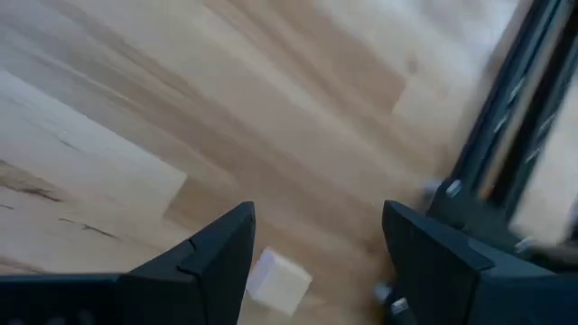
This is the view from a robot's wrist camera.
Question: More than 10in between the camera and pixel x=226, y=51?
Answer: no

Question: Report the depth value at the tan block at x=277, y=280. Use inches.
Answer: around 9.3in

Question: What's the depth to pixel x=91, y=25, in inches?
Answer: around 7.4in

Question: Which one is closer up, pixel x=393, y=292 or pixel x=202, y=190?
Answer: pixel x=202, y=190

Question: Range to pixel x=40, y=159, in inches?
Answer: around 7.1in

